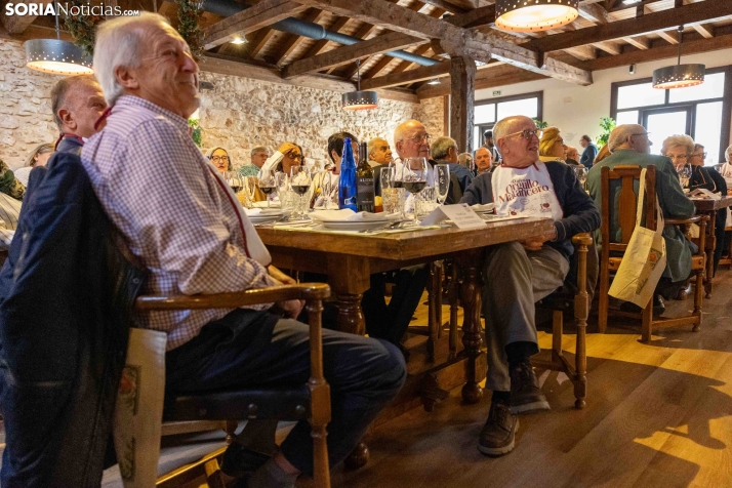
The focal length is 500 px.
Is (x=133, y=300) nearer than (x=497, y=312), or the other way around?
(x=133, y=300)

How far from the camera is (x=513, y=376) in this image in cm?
173

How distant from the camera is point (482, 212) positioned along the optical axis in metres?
1.90

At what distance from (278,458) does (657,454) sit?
4.07 feet

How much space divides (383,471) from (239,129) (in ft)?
24.2

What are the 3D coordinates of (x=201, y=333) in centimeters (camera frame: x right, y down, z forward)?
(-35, 19, 106)

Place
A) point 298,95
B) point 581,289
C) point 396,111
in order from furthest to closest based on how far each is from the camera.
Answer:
1. point 396,111
2. point 298,95
3. point 581,289

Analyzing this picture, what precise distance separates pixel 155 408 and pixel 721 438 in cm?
181

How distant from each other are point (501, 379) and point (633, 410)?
0.62m

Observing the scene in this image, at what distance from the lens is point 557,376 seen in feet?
7.53

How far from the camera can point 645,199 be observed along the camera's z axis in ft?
8.84

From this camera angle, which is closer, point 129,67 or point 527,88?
point 129,67

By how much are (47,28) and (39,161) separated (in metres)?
4.29

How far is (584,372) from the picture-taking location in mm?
1964

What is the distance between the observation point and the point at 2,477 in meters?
0.88

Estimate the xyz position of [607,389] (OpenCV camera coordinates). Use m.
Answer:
(1.03, 0.62, 2.13)

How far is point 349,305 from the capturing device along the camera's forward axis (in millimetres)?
1366

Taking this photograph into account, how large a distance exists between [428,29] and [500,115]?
5525 millimetres

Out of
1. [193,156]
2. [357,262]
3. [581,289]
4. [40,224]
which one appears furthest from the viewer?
[581,289]

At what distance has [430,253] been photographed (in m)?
1.22

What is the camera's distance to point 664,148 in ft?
14.2

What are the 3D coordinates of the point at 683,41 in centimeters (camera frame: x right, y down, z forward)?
(525, -335, 828)

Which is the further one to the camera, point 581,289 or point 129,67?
point 581,289
